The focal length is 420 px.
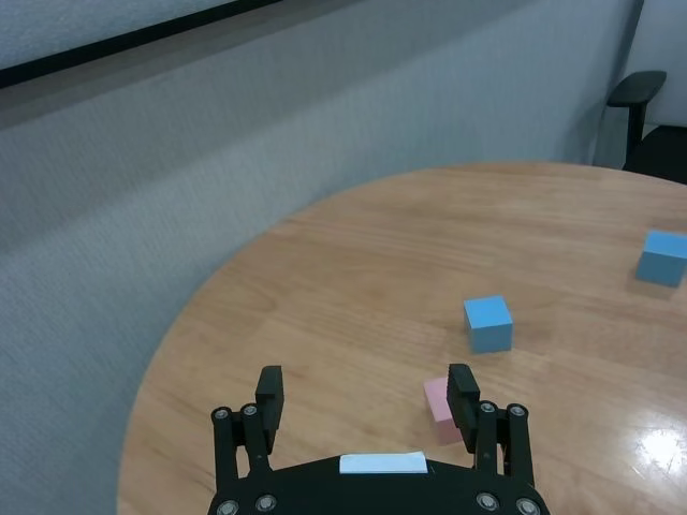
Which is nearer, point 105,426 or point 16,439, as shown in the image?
point 16,439

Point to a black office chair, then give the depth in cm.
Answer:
[644,102], 96.0 cm

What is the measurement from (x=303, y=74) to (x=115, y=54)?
0.206 m

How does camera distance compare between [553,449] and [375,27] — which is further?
[375,27]

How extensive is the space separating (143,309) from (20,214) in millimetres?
149

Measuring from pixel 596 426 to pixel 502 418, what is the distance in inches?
6.71

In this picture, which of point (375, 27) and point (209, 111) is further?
point (375, 27)

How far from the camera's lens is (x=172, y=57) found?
1.281 ft

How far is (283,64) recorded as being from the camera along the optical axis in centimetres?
47.2

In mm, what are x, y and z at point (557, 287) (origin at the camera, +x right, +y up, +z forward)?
(187, -21, 359)

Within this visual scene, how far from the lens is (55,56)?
318 mm

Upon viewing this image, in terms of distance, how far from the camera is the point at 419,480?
0.327 feet

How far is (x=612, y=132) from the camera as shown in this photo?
48.61 inches

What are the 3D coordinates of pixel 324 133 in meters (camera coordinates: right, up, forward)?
(-0.018, 0.166, 0.544)

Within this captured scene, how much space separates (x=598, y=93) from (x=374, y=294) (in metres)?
1.126

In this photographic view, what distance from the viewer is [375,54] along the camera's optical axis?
0.558 metres

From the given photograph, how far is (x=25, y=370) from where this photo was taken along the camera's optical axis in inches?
15.42

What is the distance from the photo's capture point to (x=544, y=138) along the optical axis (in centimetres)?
100.6
